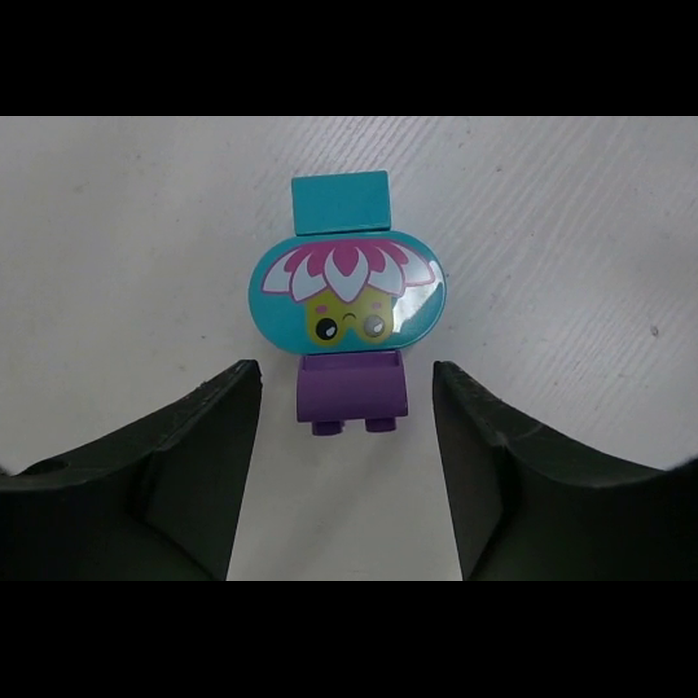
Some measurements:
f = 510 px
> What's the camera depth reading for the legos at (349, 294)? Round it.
around 16 cm
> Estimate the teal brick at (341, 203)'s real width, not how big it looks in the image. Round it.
around 2 cm
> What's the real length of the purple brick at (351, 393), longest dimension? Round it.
around 3 cm
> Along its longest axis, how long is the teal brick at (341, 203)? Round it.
around 3 cm
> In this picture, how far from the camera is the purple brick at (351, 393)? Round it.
around 15 cm
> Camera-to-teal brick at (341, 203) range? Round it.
around 16 cm
